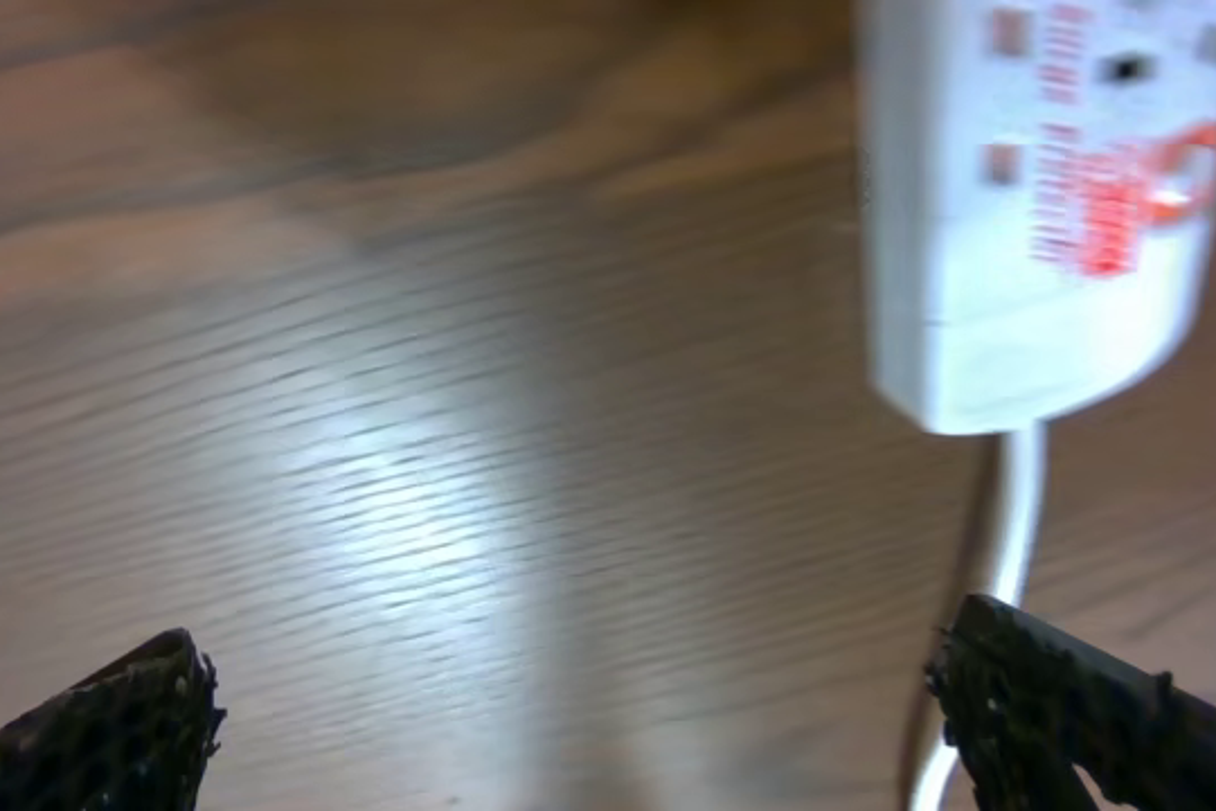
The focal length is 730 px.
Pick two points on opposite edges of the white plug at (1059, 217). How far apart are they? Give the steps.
Real span ≈ 7.1 cm
Edge pixels: (865, 217), (1214, 217)
Span in pixels = 1214 - 865 = 349 px
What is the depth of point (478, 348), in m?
0.163
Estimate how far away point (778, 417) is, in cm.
18.2
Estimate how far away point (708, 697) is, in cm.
22.4
